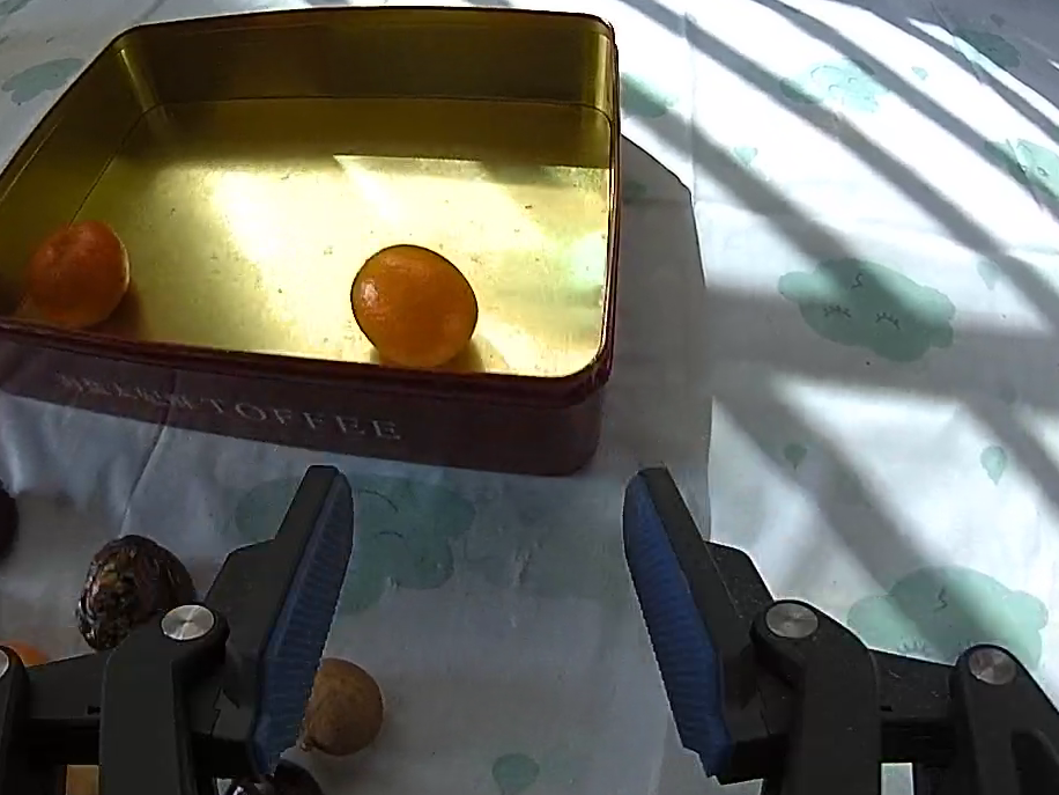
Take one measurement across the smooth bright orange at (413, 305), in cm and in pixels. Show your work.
Physical size ≈ 3.5 cm
Opposite edges: (368, 339), (459, 272)
Size in the image = √((459 - 368)² + (339 - 272)²) = 113 px
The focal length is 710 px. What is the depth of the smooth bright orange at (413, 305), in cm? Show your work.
Distance = focal length · physical size / size in the image = 710 · 3.5 / 113 = 22.0 cm
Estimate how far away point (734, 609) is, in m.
0.078
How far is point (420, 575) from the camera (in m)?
0.187
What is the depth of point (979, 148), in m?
0.291
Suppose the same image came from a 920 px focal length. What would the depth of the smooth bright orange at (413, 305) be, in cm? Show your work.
Distance = focal length · physical size / size in the image = 920 · 3.5 / 113 = 28.5 cm
